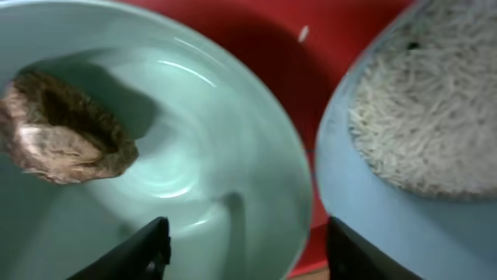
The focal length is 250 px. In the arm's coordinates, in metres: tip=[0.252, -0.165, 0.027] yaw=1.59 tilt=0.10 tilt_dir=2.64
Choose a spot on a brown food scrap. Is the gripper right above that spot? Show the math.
Brown food scrap: pixel (67, 127)
Where the gripper would land: (244, 194)
Gap right in the image ≈ -0.060 m
Gap up in the image ≈ 0.039 m
Image right, in the arm's axes = (cos(yaw), sin(yaw)) = (cos(1.59), sin(1.59)) = (-0.019, 1.000)
Image up, in the arm's axes = (-sin(yaw), cos(yaw)) = (-1.000, -0.019)
Move = gap right × image right + gap up × image up = -0.060 × (-0.019, 1.000) + 0.039 × (-1.000, -0.019) = (-0.038, -0.061) m
Target = tip + move = (0.252, -0.165) + (-0.038, -0.061) = (0.214, -0.226) m
Distance to move = √((-0.038)² + (-0.061)²) = 0.072 m
Lined up (within 0.02 m)? 0.072 ≥ 0.02, so no
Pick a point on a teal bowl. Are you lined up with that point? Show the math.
Teal bowl: pixel (194, 140)
Where the gripper would land: (244, 194)
Gap right in the image ≈ -0.024 m
Gap up in the image ≈ 0.023 m
Image right, in the arm's axes = (cos(yaw), sin(yaw)) = (cos(1.59), sin(1.59)) = (-0.019, 1.000)
Image up, in the arm's axes = (-sin(yaw), cos(yaw)) = (-1.000, -0.019)
Move = gap right × image right + gap up × image up = -0.024 × (-0.019, 1.000) + 0.023 × (-1.000, -0.019) = (-0.023, -0.024) m
Target = tip + move = (0.252, -0.165) + (-0.023, -0.024) = (0.229, -0.189) m
Distance to move = √((-0.023)² + (-0.024)²) = 0.033 m
Lined up (within 0.02 m)? 0.033 ≥ 0.02, so no
